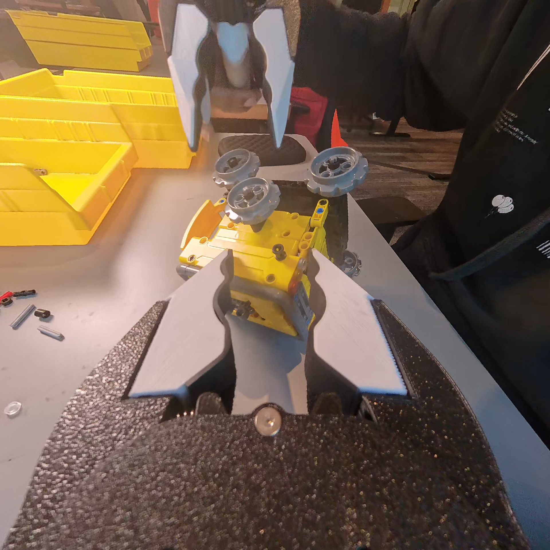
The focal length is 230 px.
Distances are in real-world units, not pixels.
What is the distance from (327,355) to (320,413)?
1.8 centimetres

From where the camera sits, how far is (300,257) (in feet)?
0.47

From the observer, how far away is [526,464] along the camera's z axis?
0.550ft

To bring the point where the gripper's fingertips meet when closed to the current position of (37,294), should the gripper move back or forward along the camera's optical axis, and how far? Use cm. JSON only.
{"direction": "forward", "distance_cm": 8.0}

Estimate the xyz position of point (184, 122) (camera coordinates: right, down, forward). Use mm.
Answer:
(-68, -114, 172)

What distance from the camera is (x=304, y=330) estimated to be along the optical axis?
0.550 feet

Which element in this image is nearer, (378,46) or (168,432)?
(168,432)

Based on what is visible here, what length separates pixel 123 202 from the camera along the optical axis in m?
0.35

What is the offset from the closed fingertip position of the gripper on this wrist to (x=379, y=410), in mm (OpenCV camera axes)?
(27, 49, -94)

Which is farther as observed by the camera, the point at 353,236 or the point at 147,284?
the point at 353,236

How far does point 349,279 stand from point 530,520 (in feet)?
0.68

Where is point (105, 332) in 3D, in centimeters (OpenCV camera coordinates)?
(-15.5, 5.3, 21.1)

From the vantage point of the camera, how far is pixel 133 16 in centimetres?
283.9

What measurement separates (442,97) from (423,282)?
0.827ft

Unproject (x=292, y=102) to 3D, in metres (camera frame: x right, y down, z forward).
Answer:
(0.068, -0.655, 0.877)

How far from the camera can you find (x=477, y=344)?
23.0 cm

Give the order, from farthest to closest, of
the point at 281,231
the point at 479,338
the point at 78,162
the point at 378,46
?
the point at 78,162 → the point at 378,46 → the point at 479,338 → the point at 281,231

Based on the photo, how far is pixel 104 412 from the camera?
57 mm

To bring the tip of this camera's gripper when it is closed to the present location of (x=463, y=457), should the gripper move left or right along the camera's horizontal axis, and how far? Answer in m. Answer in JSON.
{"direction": "right", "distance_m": 0.041}

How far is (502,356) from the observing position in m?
0.21

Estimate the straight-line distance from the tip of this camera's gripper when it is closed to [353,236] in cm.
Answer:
22.2

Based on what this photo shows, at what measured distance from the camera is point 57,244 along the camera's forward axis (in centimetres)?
27.6

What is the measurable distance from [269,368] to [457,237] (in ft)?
0.81

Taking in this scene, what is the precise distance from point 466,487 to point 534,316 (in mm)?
225

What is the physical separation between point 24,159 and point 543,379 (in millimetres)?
692

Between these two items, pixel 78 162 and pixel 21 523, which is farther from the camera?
pixel 78 162

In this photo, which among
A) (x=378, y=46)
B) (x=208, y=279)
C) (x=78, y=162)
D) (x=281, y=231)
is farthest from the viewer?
(x=78, y=162)
